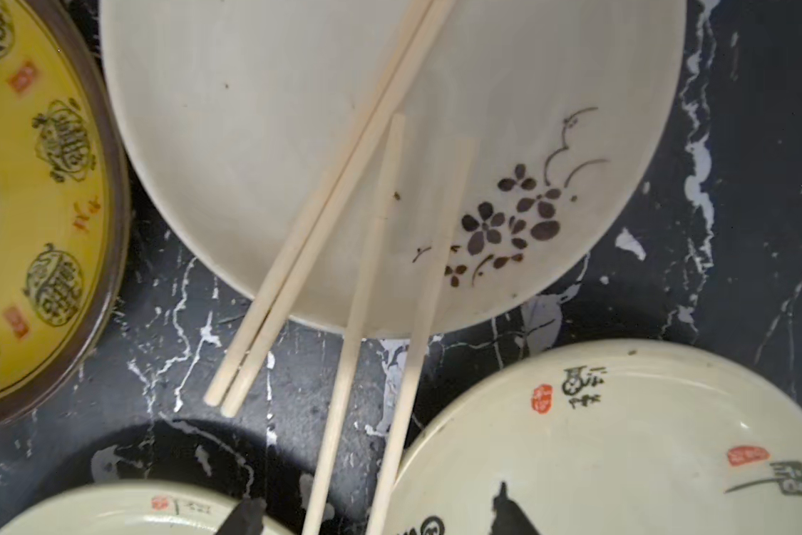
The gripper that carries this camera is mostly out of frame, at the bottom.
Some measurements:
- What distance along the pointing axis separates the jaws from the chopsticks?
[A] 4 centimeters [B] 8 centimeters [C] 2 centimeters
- [B] 8 centimeters
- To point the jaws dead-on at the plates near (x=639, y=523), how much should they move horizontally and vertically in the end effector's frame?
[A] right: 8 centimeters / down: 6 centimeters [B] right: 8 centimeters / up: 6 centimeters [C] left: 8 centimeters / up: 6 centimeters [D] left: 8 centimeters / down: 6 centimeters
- [A] right: 8 centimeters / down: 6 centimeters
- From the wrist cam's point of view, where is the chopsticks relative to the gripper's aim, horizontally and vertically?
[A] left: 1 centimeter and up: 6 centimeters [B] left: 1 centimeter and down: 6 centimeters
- [A] left: 1 centimeter and up: 6 centimeters
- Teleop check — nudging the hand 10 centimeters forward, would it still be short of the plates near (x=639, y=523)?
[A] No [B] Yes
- [A] No
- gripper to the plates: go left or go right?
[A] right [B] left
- [A] right
